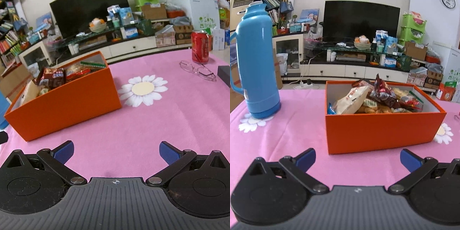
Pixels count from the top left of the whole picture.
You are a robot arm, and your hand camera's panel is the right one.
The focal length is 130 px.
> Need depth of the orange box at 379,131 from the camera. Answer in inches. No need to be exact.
10 inches
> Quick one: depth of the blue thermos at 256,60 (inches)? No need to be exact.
11 inches
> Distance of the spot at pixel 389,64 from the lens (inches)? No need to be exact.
58 inches
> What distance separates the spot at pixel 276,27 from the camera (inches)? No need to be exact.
56 inches
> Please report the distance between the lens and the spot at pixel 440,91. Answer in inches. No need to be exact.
58 inches
